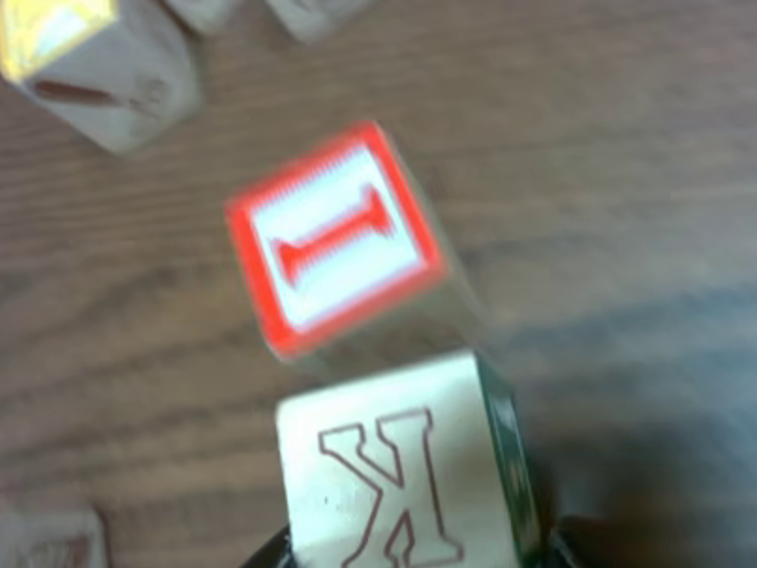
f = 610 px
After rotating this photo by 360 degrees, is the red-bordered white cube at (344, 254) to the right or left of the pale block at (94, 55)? right
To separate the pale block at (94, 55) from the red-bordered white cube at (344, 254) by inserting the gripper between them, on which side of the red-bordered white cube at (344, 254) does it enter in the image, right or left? left
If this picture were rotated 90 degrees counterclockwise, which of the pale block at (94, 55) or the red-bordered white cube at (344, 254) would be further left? the pale block
